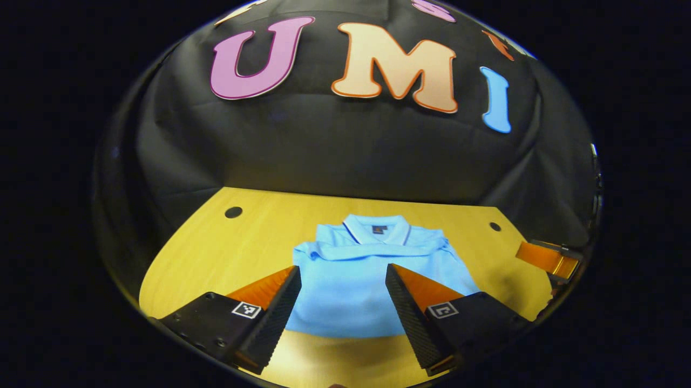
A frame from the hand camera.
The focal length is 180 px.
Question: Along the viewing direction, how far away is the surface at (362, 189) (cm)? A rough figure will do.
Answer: 52 cm

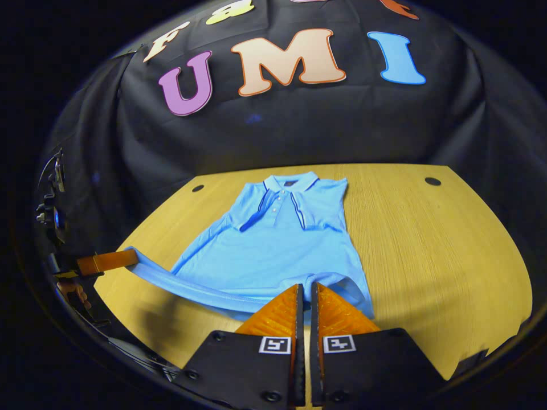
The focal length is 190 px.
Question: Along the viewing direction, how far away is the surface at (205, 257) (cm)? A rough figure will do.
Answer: 33 cm

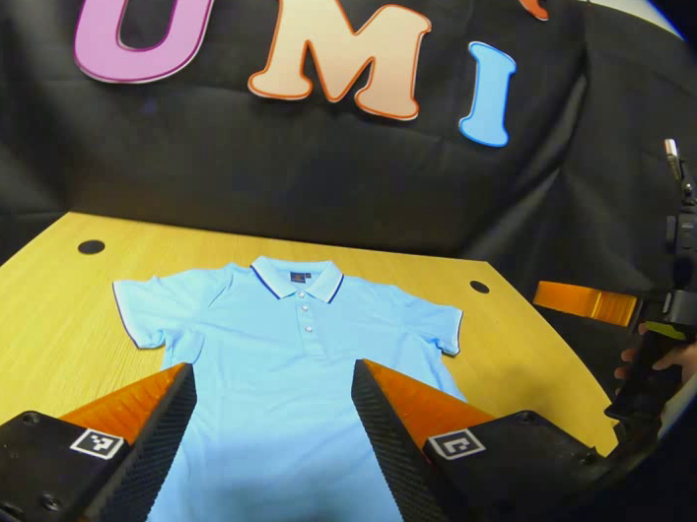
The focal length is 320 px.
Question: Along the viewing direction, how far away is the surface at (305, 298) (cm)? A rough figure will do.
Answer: 50 cm

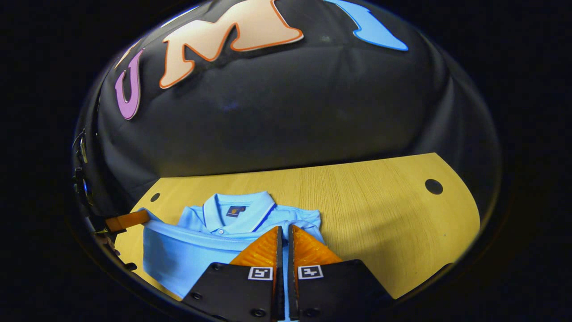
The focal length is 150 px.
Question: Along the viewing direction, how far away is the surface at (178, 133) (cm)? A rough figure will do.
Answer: 29 cm

